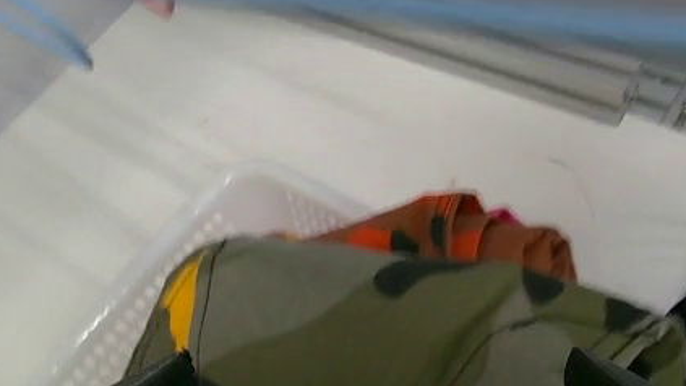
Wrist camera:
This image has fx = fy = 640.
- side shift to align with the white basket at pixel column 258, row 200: Left by 3.3 inches.
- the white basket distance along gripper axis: 10.2 inches.
